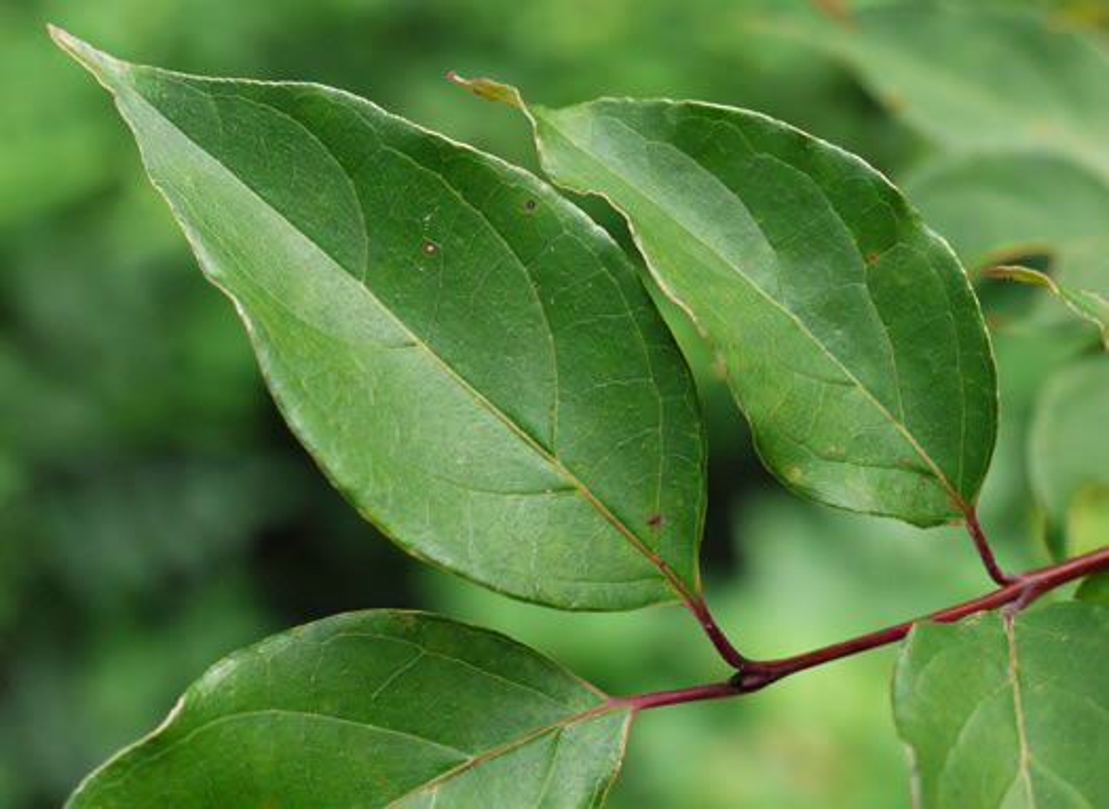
Query: The leaf midrib at (423, 343) length? Measure in centimeters.
Result: approx. 9.2 centimetres
Query: How far back from the lens is the leaf midrib at (423, 343)? Measure in centimeters.
Result: approx. 19.1 centimetres
